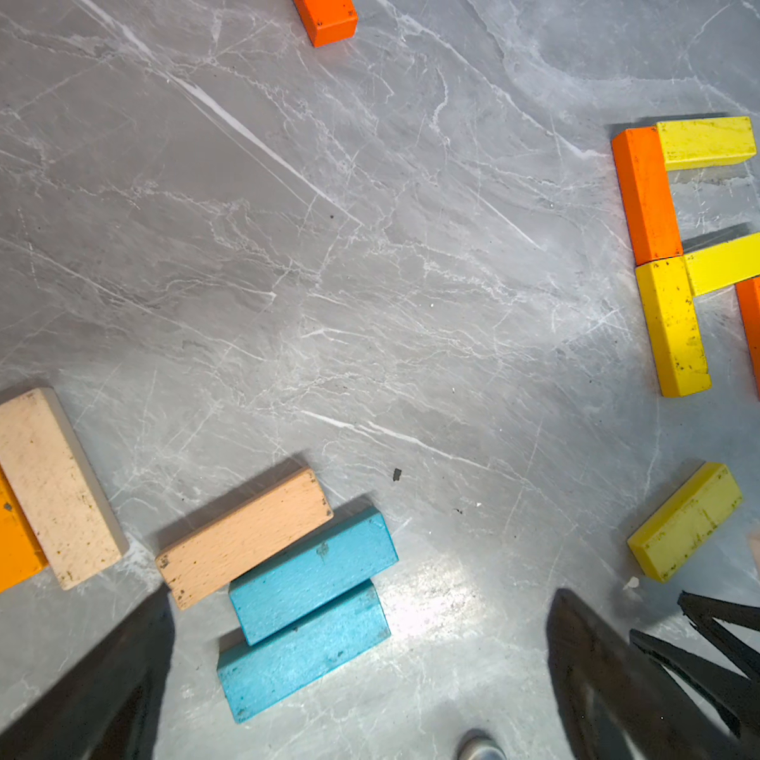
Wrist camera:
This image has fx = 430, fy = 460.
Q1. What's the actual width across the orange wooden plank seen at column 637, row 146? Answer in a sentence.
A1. The breadth of the orange wooden plank seen at column 637, row 146 is about 0.033 meters.

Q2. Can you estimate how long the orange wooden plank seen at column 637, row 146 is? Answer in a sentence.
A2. In real life, the orange wooden plank seen at column 637, row 146 is about 0.089 meters long.

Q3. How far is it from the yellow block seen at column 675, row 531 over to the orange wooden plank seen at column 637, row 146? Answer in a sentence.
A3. Between the yellow block seen at column 675, row 531 and the orange wooden plank seen at column 637, row 146, the distance is 0.252 meters.

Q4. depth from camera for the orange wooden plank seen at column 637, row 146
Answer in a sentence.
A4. The picture puts the orange wooden plank seen at column 637, row 146 at a depth of 0.301 meters.

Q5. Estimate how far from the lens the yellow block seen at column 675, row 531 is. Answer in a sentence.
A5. In this image, the depth of the yellow block seen at column 675, row 531 is roughly 0.288 meters.

